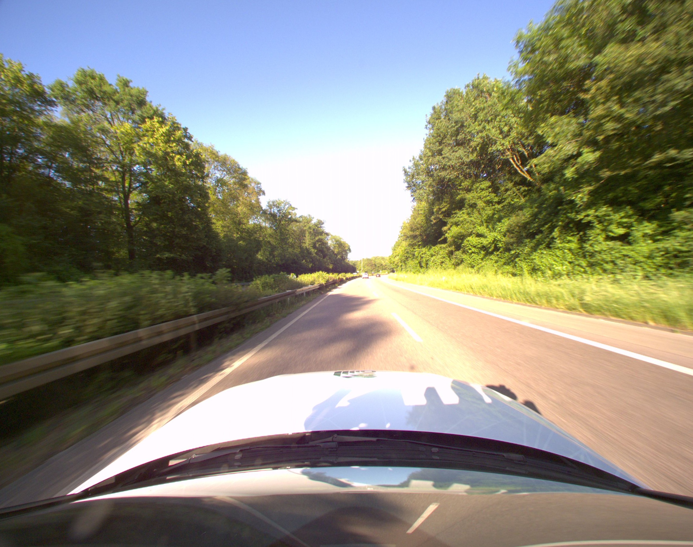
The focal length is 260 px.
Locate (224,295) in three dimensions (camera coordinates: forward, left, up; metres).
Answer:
(6.45, 3.15, -0.57)

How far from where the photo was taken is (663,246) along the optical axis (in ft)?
33.8

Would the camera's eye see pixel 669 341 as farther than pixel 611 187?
No

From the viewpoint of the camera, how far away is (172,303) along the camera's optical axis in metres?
4.52

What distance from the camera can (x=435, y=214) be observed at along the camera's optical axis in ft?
118

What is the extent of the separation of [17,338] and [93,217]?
93.3ft

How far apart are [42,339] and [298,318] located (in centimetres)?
652

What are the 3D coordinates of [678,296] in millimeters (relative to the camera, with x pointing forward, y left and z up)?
(6847, -8634, -637)

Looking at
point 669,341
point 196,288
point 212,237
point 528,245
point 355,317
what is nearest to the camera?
point 196,288

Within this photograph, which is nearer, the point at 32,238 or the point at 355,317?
the point at 355,317

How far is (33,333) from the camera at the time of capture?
2.83 metres

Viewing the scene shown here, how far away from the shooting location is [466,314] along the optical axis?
9.41 meters

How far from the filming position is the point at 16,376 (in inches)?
96.6

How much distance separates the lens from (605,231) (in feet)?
40.6

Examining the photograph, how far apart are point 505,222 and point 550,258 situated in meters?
5.73

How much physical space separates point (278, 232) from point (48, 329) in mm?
78112

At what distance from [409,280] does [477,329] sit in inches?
1420

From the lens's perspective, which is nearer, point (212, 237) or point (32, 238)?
point (32, 238)

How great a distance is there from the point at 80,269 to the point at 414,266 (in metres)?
50.0

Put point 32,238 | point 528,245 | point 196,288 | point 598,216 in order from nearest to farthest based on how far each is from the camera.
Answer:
point 196,288 < point 598,216 < point 528,245 < point 32,238

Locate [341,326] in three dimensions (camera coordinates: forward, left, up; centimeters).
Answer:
(759, 29, -156)

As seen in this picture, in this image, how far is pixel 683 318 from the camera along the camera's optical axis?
6.43 metres

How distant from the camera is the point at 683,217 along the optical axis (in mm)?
9397
